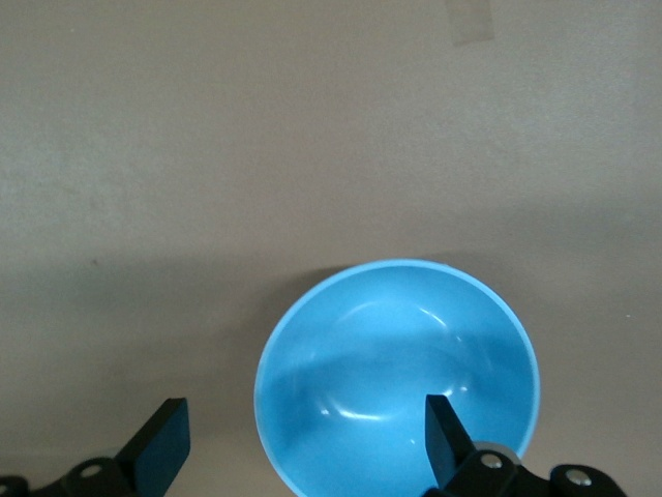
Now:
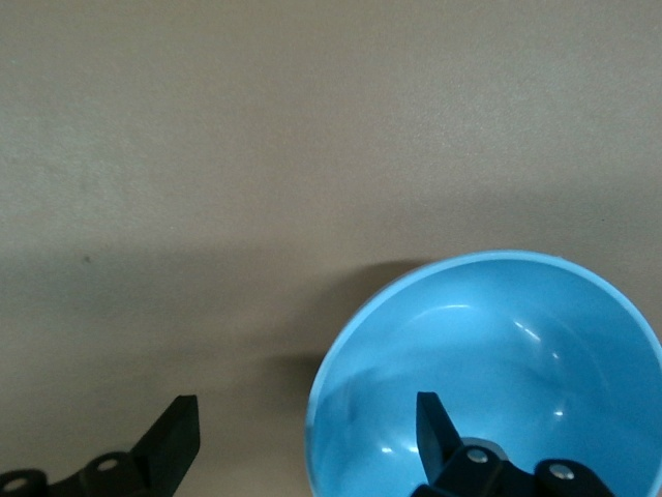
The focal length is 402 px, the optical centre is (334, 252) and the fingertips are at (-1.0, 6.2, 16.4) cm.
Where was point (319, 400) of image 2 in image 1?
[266, 381]
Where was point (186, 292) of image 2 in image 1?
[173, 289]
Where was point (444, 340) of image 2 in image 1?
[372, 329]
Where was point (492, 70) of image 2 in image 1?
[417, 114]
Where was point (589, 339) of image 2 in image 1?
[479, 330]
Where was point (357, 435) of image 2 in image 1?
[307, 407]
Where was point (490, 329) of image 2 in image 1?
[409, 320]
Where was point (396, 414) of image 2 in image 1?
[339, 391]
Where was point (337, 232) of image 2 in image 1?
[293, 242]
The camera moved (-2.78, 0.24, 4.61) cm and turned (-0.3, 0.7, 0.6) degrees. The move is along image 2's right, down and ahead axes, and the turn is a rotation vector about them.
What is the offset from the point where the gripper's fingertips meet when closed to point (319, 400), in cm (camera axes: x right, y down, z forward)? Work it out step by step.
Match in image 1: (266, 381)
Lens distortion: small
Corrected for the turn = (266, 381) rotated by (0.3, -0.7, -0.6) degrees = (262, 380)
Parallax in x = 262 - 319 = -57 px
Pixels from centre = 262 - 334 = -72 px
Depth = (focal length × move right - pixels from centre × move ahead) / parallax = (402 × (-2.78) - (-72) × 4.61) / (-57) = (-1117.56 - (-331.92)) / (-57) = -785.64 / (-57) = 13.8 cm
Right of the camera = (x - centre x) × depth / focal length = (319 - 334) × 13.8 / 402 = -0.5 cm
Down from the camera = (y - centre y) × depth / focal length = (400 - 252) × 13.8 / 402 = 5.1 cm
From the fingertips = (right, down, depth) - fingertips = (-0.5, 5.1, 13.8) - (-1.0, 6.2, 16.4) = (0.5, -1.1, -2.6) cm
Would closing now pinch that exact spot? maybe
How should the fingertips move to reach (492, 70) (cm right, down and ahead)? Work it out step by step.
Match in image 1: (417, 114)
Lens distortion: small
Corrected for the turn = (417, 114) rotated by (0.3, -0.7, -0.6) degrees = (411, 111)
Parallax in x = 411 - 492 = -81 px
Pixels from centre = 411 - 334 = 77 px
Depth = (focal length × move right - pixels from centre × move ahead) / parallax = (402 × (-2.78) - 77 × 4.61) / (-81) = (-1117.56 - 354.97) / (-81) = -1472.53 / (-81) = 18.2 cm
Right of the camera ≈ 7.3 cm
Down from the camera ≈ -8.4 cm
From the fingertips = (right, down, depth) - fingertips = (7.3, -8.4, 18.2) - (-1.0, 6.2, 16.4) = (8.3, -14.6, 1.8) cm
Would closing now pinch that exact spot? no
